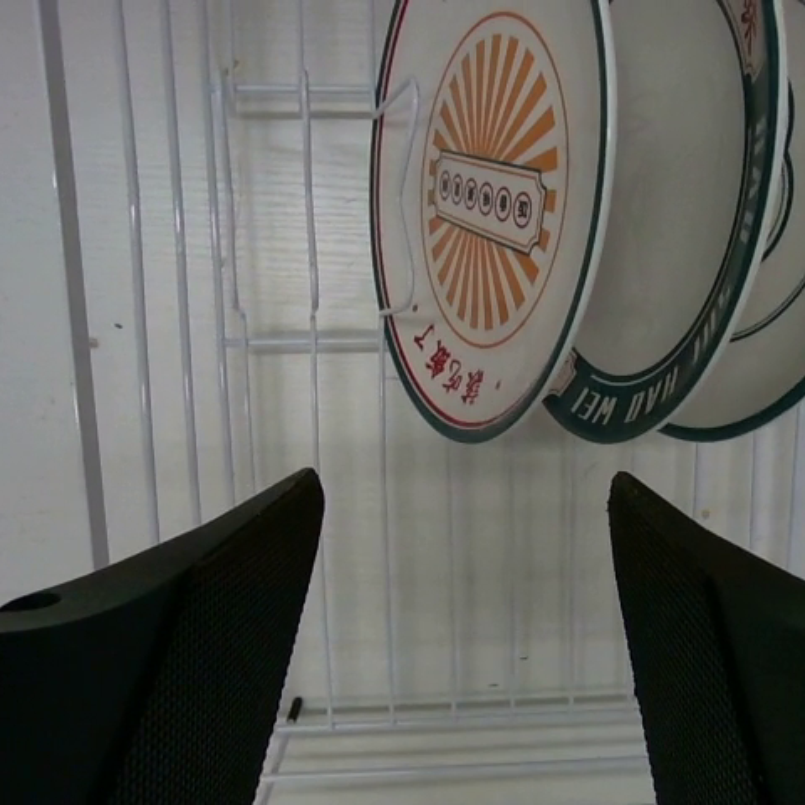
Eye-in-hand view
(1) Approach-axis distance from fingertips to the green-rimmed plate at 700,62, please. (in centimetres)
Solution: Approx. 10.8 centimetres.
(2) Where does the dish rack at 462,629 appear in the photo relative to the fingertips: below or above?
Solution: Below.
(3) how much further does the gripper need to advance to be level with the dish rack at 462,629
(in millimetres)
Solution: Approx. 49 millimetres.
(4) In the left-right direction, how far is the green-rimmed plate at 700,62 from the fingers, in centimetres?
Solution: Right by 6.3 centimetres.
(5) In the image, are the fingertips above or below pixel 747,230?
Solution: Below.
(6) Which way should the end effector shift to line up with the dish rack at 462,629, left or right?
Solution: Left.
